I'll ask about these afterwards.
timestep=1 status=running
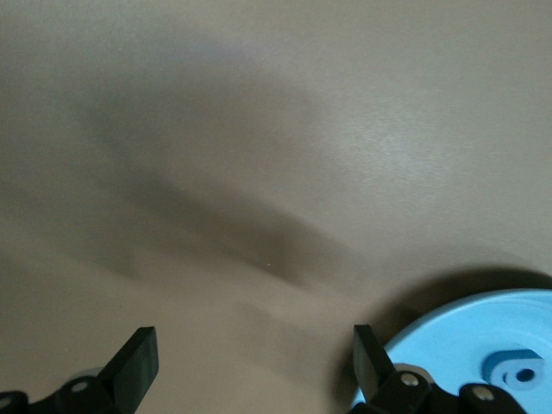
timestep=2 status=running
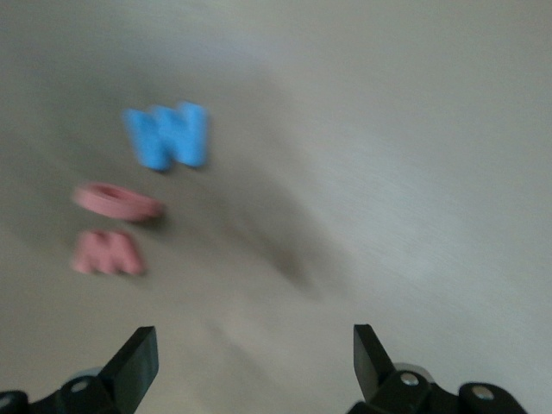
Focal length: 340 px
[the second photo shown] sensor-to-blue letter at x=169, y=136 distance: 18 centimetres.
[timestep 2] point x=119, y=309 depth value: 20 centimetres.
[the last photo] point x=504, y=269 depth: 20 centimetres.
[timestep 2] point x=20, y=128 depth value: 18 centimetres.
